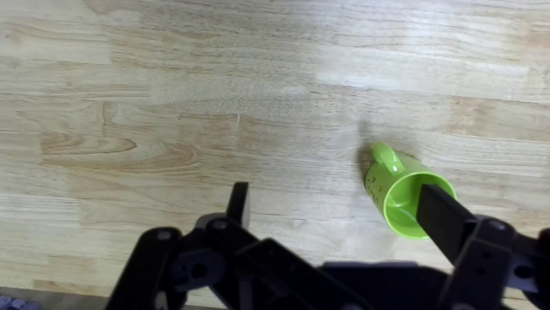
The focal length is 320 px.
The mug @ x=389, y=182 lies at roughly 0.376 m from the camera.
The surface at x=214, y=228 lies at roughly 0.112 m from the camera.
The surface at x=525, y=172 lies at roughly 0.453 m from the camera.
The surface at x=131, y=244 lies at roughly 0.507 m from the camera.
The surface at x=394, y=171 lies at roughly 0.378 m from the camera.
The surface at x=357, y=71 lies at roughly 0.428 m from the camera.
